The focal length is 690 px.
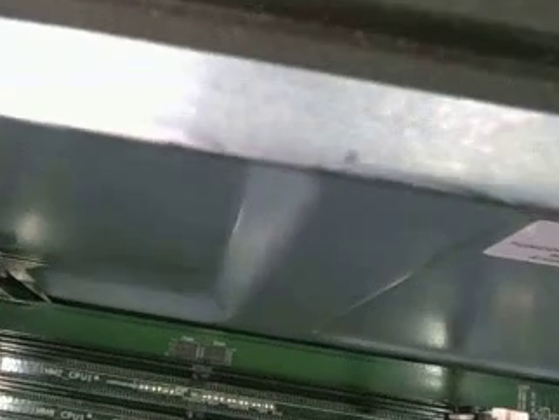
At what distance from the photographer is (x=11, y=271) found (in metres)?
0.168

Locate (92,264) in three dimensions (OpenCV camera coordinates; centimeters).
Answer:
(-4.2, 1.2, 15.1)

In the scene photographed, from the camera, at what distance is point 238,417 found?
0.601ft

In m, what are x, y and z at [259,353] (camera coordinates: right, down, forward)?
(-0.006, 0.040, 0.189)

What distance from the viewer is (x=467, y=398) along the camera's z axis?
0.193 metres

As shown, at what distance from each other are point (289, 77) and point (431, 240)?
0.186ft

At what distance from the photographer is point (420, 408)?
0.190 m

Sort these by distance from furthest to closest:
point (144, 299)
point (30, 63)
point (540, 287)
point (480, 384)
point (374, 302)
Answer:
point (480, 384)
point (144, 299)
point (374, 302)
point (540, 287)
point (30, 63)

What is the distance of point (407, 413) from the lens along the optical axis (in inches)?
7.47

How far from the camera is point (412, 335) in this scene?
0.161 m

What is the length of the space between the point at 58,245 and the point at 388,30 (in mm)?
111

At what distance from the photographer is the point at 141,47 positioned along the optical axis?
1.76 inches

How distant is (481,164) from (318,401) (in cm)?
15.2

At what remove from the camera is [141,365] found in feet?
0.602

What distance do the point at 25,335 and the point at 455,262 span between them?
0.125 metres

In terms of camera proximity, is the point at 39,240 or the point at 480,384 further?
the point at 480,384

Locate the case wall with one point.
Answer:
(210,203)

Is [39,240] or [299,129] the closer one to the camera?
[299,129]
